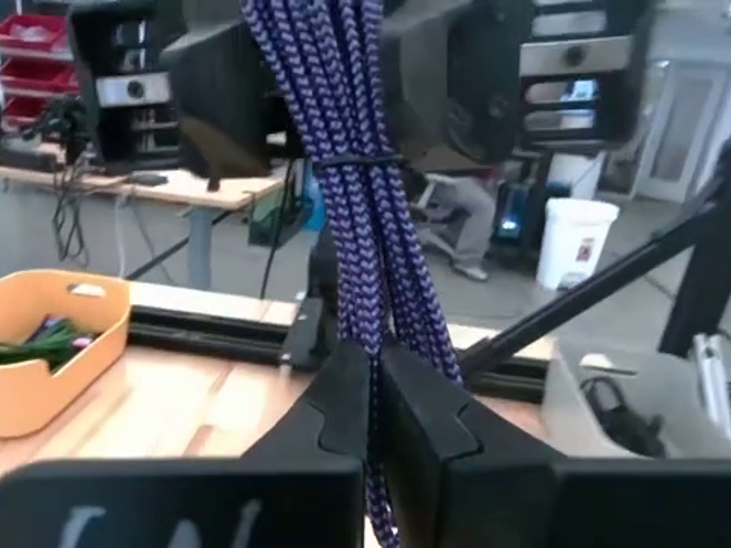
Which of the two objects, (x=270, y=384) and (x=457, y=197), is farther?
(x=457, y=197)

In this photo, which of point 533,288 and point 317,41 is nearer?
point 317,41

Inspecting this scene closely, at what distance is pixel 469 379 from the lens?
0.56 m

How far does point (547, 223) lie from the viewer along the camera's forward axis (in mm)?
3416

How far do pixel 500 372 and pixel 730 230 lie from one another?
0.26 meters

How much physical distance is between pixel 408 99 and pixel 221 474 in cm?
8.7

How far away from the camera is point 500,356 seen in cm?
54.7

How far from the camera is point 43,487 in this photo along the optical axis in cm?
3.3

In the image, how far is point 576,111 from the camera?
15.8 cm

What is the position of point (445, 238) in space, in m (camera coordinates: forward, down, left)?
(3.639, -0.260, -0.572)

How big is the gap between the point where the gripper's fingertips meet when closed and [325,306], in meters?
0.45

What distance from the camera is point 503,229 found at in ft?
12.24

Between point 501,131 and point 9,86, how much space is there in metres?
5.07

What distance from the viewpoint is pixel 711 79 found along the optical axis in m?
4.34

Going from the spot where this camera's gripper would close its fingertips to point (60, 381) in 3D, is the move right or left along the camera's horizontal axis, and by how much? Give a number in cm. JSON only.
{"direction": "left", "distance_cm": 27.1}

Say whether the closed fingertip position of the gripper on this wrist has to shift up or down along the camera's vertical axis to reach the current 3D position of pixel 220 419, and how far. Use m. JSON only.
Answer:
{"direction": "down", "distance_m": 0.119}

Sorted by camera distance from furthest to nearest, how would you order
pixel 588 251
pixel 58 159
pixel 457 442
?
1. pixel 588 251
2. pixel 58 159
3. pixel 457 442

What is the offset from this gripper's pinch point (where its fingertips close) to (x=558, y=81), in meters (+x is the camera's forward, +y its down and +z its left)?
(0.046, -0.079, -0.057)

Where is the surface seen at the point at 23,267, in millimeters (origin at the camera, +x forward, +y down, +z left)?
(2656, -40, 1954)

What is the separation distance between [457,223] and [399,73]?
3586mm

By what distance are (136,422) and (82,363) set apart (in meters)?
0.08

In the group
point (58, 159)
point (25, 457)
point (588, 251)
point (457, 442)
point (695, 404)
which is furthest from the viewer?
point (588, 251)

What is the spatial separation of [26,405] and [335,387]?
16.63 inches

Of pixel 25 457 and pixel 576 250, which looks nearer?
pixel 25 457

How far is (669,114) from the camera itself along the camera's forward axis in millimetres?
4391

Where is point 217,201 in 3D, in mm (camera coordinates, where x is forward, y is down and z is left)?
(1675, -251, 516)

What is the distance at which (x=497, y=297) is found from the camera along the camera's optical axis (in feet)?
10.55
